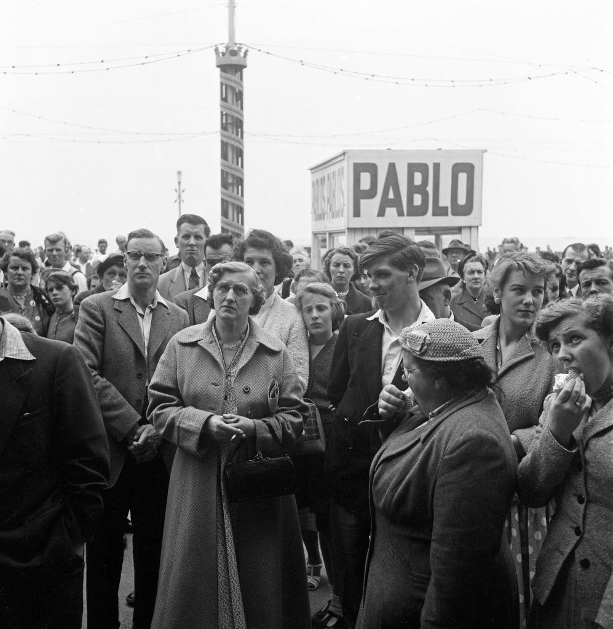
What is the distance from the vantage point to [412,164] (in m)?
15.1

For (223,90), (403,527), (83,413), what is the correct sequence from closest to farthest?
(403,527) < (83,413) < (223,90)

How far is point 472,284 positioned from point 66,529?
5290mm

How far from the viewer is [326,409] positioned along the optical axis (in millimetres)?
4418

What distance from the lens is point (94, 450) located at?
2.96 m

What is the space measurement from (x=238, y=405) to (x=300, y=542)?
2.60 feet

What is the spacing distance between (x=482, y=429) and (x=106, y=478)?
162 centimetres

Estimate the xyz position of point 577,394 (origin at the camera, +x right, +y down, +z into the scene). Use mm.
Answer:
(900, 264, 2406)

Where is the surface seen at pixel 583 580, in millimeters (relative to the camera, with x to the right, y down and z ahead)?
(925, 889, 2418)

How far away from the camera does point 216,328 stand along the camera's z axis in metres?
3.83

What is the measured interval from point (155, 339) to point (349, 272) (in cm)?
282

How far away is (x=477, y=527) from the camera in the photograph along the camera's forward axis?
2268 millimetres

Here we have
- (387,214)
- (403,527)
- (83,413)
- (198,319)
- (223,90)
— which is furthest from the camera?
(223,90)

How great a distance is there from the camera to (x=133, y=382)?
4102 millimetres

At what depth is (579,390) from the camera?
241cm

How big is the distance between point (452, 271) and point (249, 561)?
7508 millimetres

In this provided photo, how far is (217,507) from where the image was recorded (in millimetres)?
3482

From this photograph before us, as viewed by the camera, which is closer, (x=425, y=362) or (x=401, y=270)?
(x=425, y=362)

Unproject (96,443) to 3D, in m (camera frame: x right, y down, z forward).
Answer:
(-0.86, 0.53, 2.97)

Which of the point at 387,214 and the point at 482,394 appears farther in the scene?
the point at 387,214

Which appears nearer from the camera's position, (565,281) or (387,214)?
(565,281)

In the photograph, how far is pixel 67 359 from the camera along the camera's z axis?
294 cm

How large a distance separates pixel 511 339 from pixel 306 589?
1.65m
